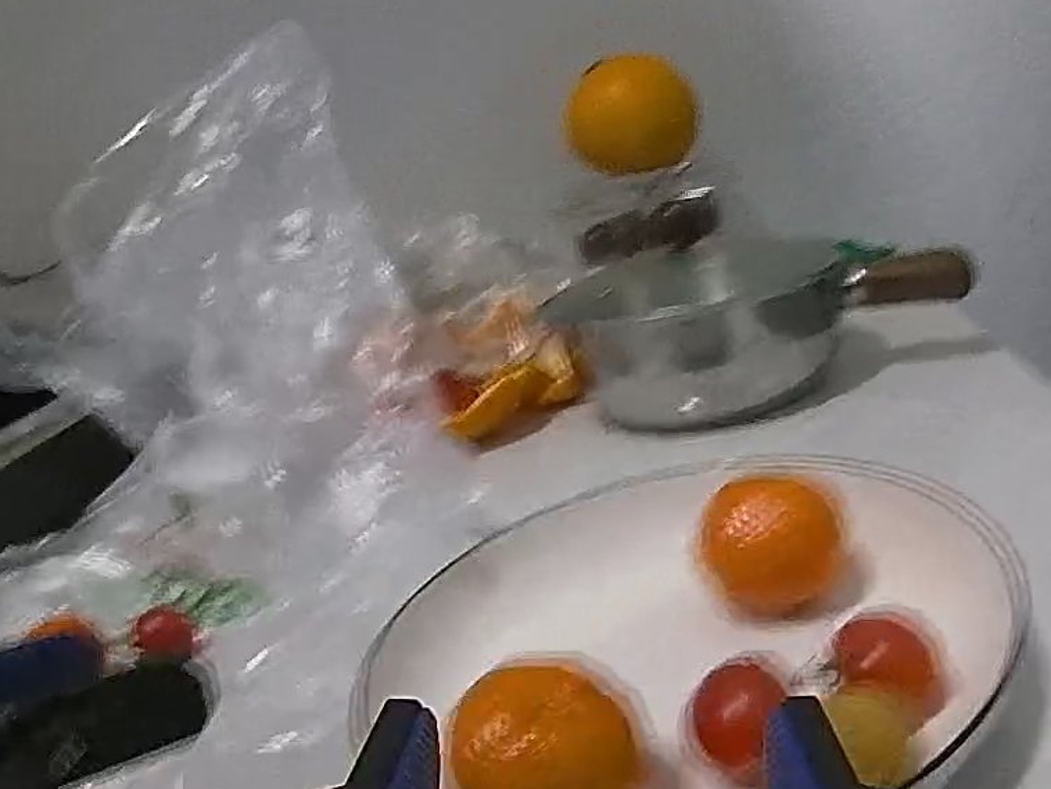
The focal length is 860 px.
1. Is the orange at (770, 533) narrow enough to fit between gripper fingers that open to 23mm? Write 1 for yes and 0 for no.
0
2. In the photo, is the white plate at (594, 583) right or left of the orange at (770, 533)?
left
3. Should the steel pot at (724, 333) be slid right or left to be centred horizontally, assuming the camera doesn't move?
left
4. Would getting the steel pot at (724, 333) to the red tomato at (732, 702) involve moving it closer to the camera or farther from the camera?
closer
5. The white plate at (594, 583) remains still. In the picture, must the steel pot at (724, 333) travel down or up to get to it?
down
